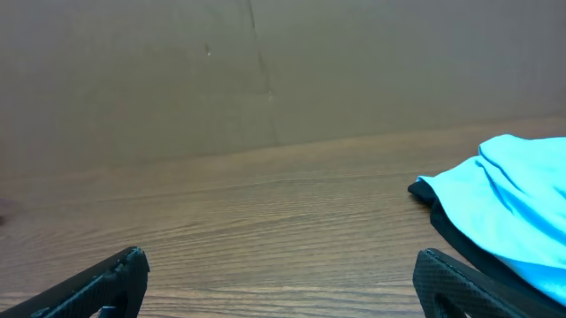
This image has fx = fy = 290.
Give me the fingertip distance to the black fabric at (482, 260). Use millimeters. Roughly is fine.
289 mm
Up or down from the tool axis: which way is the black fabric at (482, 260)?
down
